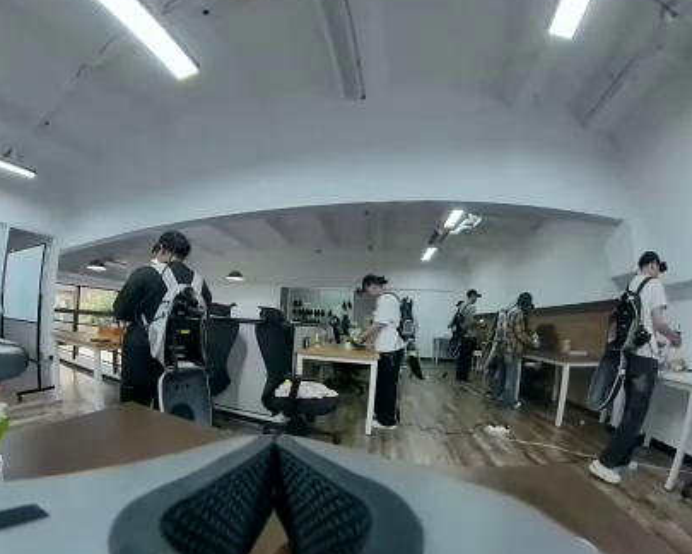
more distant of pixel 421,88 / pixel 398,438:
pixel 421,88
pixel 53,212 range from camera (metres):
2.75
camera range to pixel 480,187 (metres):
2.31
